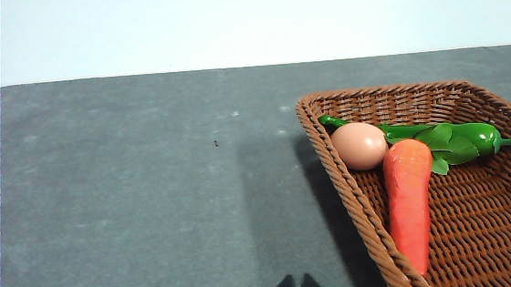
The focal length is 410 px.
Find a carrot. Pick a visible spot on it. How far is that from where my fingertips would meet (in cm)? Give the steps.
Where the fingertips would meet: at (302, 285), depth ~ 12.3 cm
Carrot: at (408, 158), depth ~ 33.3 cm
Forward = object depth - fingertip depth = 33.3 - 12.3 = 21.0 cm
Right of the fingertips ~ 8.7 cm
Down from the fingertips ~ -5.3 cm
Straight-line distance = sqrt(forward**2 + right**2 + down**2) = sqrt(21.0**2 + 8.7**2 + (-5.3)**2) = 23.3 cm
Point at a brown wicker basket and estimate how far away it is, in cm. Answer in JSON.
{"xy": [504, 281], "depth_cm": 27.2}
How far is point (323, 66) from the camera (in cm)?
72.0
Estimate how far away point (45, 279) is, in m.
0.296
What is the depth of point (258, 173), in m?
0.418
